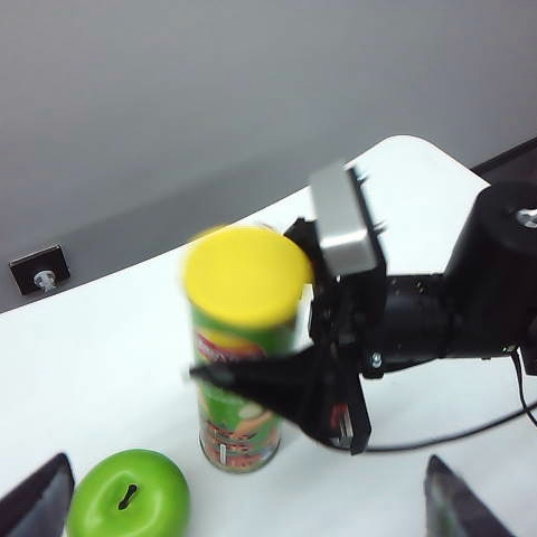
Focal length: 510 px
To line the gripper up with the can at <242, 420>, it needs to move 2.7 cm left.
Measured from the fingertips, the apple at <130, 497> is 28.6 cm away.
Depth-wise, along the approach, the can at <242, 420> lies in front of the fingers by 17.7 cm.
